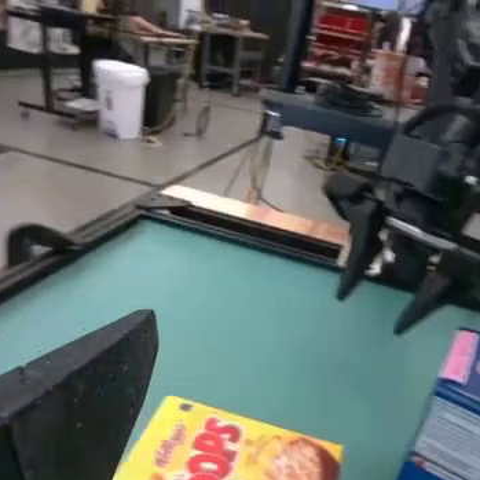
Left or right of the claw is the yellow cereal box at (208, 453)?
Easy: left.
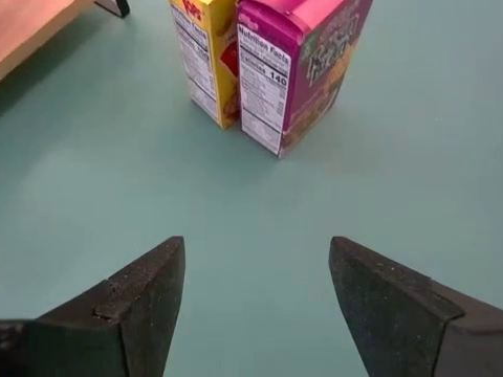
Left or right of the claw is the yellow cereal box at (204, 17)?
Easy: left.
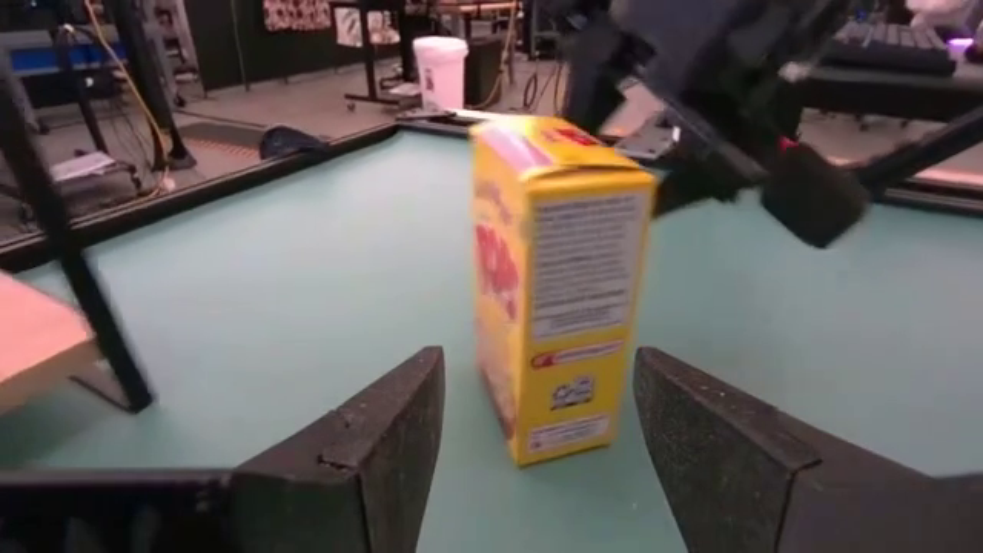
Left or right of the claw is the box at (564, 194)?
Easy: right.
